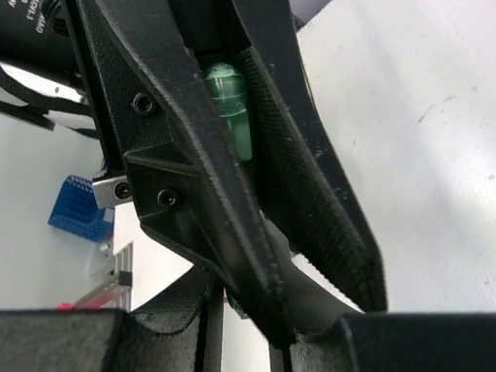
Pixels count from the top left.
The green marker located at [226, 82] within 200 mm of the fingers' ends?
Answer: yes
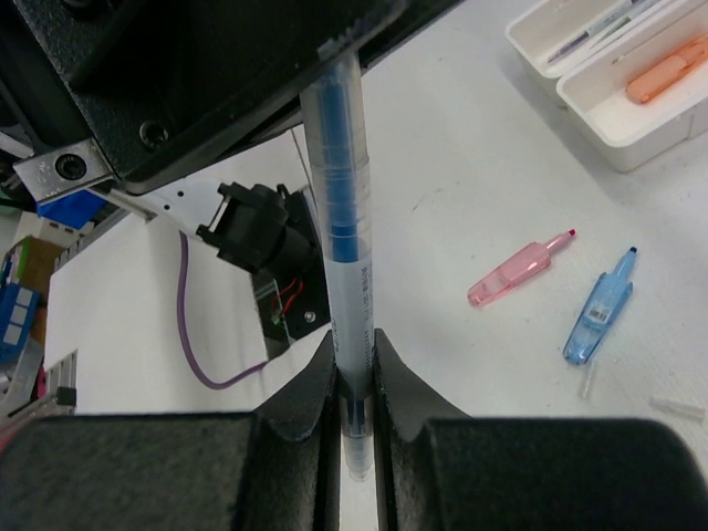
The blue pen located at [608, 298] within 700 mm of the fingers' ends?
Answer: yes
